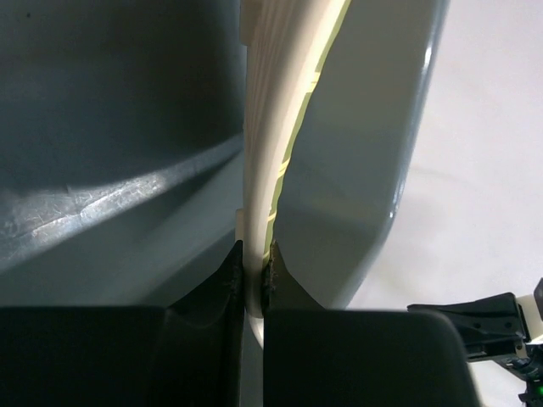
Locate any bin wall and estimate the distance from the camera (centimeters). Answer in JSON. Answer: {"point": [365, 186], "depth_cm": 35.5}
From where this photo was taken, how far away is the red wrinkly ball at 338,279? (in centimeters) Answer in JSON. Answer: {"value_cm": null}
